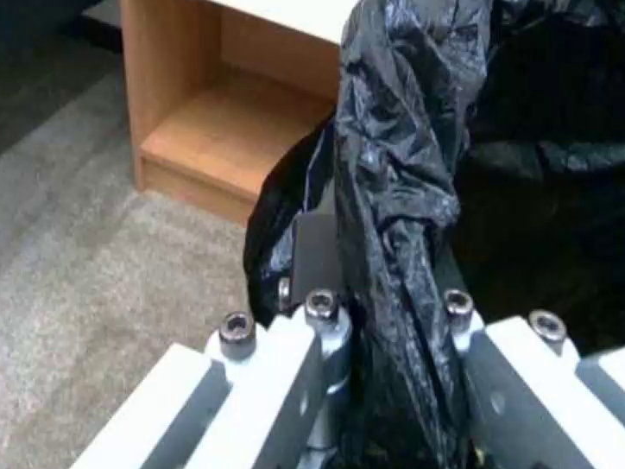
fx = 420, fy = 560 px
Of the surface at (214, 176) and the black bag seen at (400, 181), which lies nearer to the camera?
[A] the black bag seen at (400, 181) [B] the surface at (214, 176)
A
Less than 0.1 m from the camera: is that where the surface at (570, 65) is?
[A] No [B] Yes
A
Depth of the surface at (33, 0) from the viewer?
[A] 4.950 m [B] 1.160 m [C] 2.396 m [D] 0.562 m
D
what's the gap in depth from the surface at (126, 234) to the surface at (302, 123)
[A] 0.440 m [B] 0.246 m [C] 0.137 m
C
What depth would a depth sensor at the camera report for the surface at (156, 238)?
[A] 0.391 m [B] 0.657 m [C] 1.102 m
B
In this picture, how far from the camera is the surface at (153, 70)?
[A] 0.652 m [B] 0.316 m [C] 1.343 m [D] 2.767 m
A
